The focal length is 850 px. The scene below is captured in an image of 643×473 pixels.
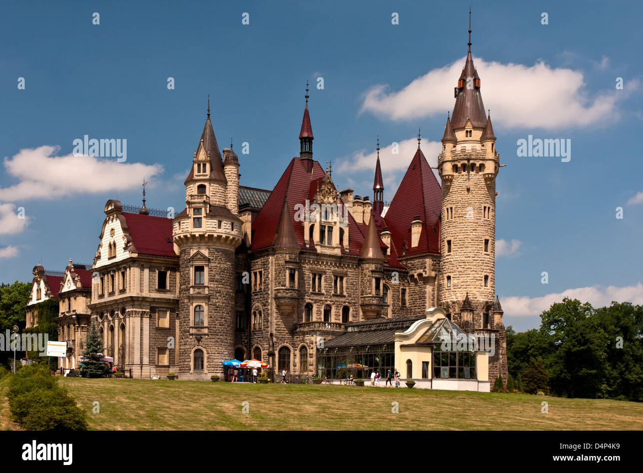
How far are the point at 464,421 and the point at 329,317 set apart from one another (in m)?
35.2

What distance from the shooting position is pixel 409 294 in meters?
75.8

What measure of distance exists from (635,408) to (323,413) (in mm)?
19691

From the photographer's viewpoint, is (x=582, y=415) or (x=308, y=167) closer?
(x=582, y=415)

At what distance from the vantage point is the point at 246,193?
7925cm

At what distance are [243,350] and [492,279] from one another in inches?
841

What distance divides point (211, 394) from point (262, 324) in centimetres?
2609

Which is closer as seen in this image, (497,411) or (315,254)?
(497,411)

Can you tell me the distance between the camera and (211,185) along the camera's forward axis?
67809mm

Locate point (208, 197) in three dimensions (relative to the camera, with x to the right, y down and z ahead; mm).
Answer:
(-8920, -3111, 67246)

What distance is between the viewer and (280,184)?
2931 inches

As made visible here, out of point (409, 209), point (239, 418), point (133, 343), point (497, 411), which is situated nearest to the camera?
point (239, 418)

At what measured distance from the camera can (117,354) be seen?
69488 mm

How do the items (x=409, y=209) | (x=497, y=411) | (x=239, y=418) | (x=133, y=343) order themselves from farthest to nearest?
(x=409, y=209) > (x=133, y=343) > (x=497, y=411) > (x=239, y=418)

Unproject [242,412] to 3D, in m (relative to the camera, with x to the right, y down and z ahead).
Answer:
(-3.33, 7.41, 35.84)

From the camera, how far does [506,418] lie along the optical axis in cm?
3806

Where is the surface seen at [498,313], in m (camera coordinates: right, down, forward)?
(14.31, 6.26, 68.94)

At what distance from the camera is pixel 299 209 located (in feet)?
234

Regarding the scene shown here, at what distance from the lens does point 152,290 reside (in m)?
68.9

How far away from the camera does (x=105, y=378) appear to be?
58114 millimetres

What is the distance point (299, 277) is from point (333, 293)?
11.8 ft

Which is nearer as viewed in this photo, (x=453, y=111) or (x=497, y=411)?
(x=497, y=411)

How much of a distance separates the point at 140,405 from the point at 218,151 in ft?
117
